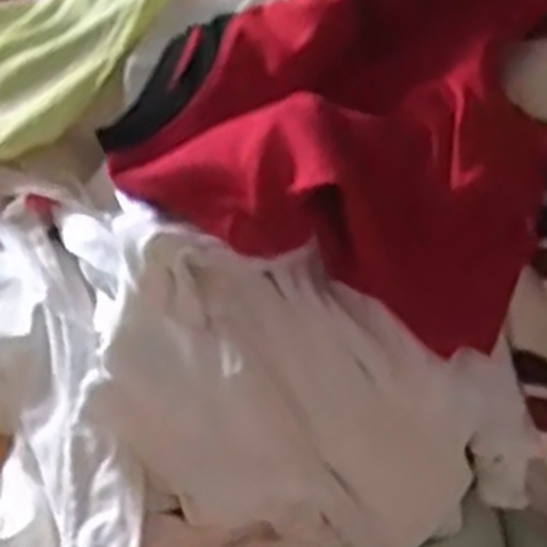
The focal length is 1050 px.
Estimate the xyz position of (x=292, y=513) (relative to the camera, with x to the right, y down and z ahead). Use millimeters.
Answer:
(9, 116, 508)

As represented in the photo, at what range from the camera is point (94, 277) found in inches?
22.28

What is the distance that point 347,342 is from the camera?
0.52 metres

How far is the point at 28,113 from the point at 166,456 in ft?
0.82

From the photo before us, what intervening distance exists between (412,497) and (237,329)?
0.383 feet

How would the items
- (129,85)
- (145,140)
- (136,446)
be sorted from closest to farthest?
(136,446) < (145,140) < (129,85)

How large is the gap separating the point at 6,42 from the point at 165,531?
0.35m

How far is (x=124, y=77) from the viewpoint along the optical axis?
60.7cm

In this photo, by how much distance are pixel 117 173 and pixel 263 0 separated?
5.02 inches

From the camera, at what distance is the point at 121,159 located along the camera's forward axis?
1.781 ft

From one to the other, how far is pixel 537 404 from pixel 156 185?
0.21 meters

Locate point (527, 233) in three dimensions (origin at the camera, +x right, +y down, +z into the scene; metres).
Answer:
(0.118, -0.019, 0.505)

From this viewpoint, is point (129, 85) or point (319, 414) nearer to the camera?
point (319, 414)

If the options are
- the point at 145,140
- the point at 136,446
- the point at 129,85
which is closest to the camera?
the point at 136,446

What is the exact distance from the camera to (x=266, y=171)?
1.636 feet

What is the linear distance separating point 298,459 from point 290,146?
15.0cm

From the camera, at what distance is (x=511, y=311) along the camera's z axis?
52.6cm

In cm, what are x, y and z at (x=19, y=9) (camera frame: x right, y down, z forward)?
(-17.7, -18.4, 71.7)

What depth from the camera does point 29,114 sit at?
0.63m

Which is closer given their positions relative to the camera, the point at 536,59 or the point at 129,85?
the point at 536,59

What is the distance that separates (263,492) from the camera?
505mm

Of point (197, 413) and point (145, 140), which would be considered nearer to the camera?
point (197, 413)

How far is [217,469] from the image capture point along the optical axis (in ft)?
1.64
